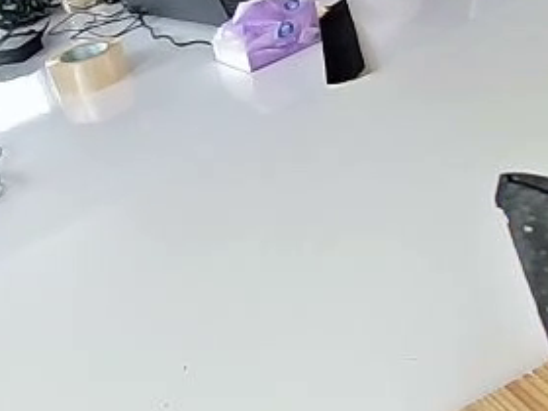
If the two vertical halves of the frame changed places, would the tape roll be found to the right of the centre line?
(A) yes
(B) no
A
When swapping the purple tissue pack and the tape roll, which object travels toward the right of the frame: the purple tissue pack or the tape roll?
(A) the tape roll
(B) the purple tissue pack
A
